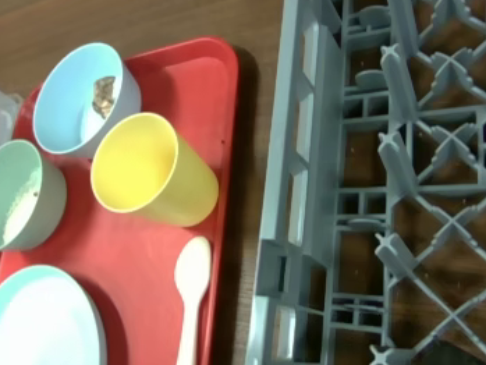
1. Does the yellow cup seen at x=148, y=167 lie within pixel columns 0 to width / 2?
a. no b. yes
b.
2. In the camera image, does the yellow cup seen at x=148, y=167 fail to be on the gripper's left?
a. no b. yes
a.
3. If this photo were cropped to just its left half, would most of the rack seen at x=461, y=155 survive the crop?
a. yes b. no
b.
